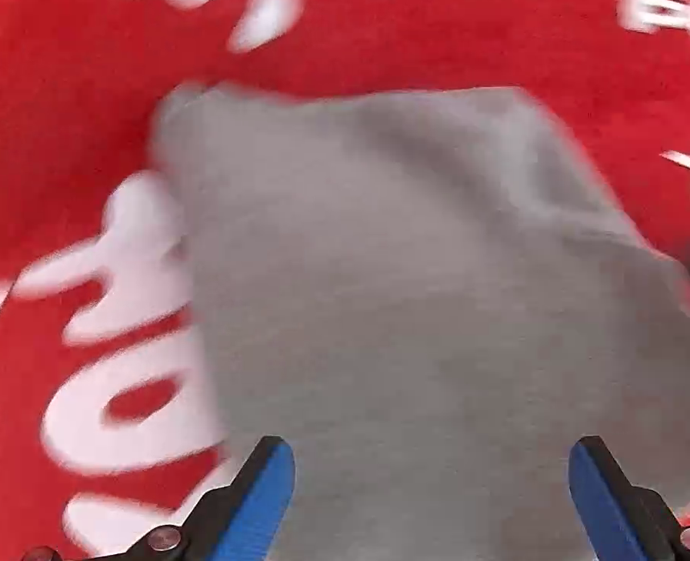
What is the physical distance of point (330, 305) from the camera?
0.215m

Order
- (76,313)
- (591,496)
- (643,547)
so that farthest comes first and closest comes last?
(76,313) → (591,496) → (643,547)

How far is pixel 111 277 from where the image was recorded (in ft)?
0.866

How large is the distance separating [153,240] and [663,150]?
1.181 ft

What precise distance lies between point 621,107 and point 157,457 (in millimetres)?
401

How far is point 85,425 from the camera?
220 mm

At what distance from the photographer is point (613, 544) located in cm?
7.2

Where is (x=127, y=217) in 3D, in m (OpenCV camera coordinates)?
(-0.144, -0.042, 0.286)

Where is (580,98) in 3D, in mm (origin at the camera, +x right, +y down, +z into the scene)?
(180, -149, 322)

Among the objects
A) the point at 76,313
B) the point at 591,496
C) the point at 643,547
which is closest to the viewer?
the point at 643,547

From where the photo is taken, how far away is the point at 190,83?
0.277 meters

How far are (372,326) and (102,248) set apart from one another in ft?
0.609

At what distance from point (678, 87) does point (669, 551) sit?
0.417 meters

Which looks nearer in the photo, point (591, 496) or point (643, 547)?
point (643, 547)

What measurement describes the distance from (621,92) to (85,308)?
1.396 feet

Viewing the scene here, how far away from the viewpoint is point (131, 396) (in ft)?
0.749

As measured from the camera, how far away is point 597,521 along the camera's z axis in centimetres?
8.2

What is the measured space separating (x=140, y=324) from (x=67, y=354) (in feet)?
0.170

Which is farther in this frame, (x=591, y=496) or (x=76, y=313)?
(x=76, y=313)

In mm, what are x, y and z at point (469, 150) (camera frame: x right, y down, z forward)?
(66, -72, 245)

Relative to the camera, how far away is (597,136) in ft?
0.967

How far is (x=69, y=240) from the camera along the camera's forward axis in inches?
11.06
